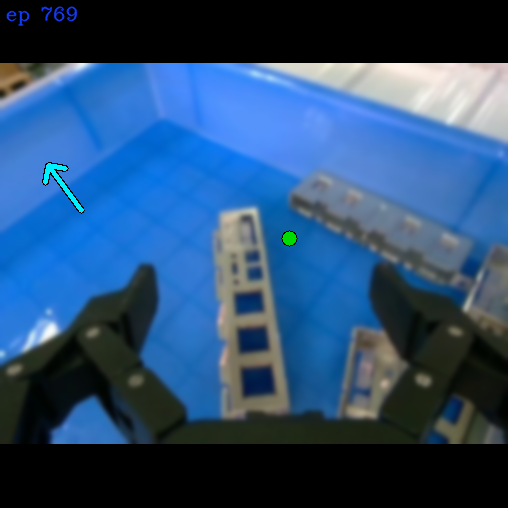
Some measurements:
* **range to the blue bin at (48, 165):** 27 centimeters
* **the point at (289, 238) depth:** 24 centimeters
